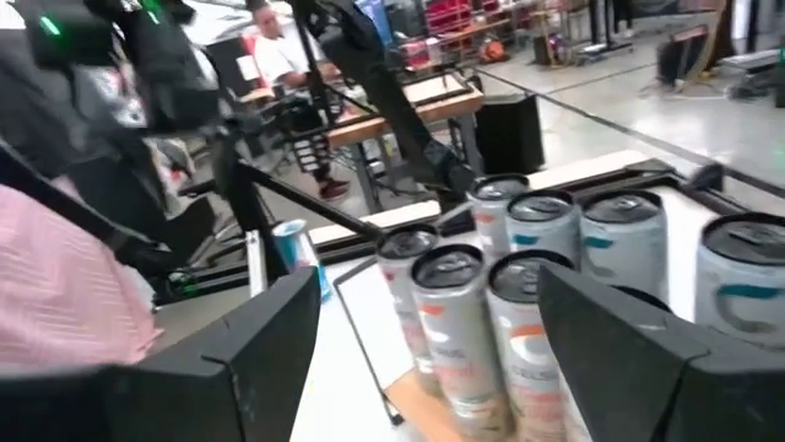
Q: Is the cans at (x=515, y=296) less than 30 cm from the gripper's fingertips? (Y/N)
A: Y
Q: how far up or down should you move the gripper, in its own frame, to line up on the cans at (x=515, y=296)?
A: down 6.8 cm
